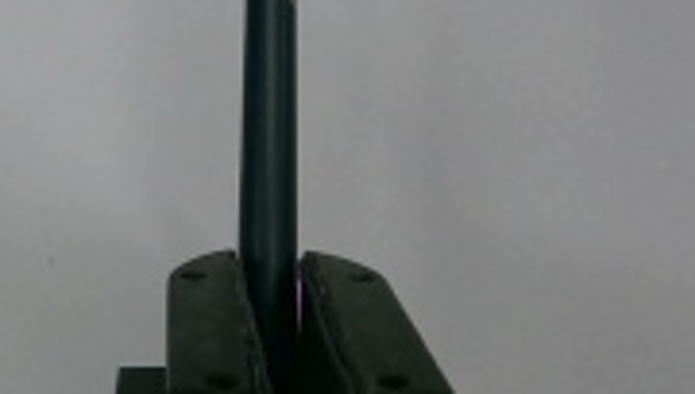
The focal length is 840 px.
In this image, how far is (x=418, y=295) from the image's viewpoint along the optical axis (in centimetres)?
14.0

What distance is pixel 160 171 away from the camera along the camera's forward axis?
13.9 cm

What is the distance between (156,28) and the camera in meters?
0.142

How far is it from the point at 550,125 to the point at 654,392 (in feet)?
0.150

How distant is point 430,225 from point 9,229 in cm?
7.0

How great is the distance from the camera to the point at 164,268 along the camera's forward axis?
136mm

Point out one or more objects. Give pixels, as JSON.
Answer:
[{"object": "dark green pencil", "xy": [268, 40]}]

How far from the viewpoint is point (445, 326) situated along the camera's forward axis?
0.459ft

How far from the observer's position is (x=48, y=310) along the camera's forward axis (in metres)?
0.133

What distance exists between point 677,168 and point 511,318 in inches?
1.41

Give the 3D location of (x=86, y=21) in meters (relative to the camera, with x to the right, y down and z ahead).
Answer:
(-0.045, -0.030, 0.141)

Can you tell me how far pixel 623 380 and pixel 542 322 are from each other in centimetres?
1.6

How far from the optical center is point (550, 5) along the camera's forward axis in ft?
0.488

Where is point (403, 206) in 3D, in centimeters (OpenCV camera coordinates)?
(0.9, 0.2, 14.2)

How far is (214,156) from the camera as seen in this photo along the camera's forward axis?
0.140 m
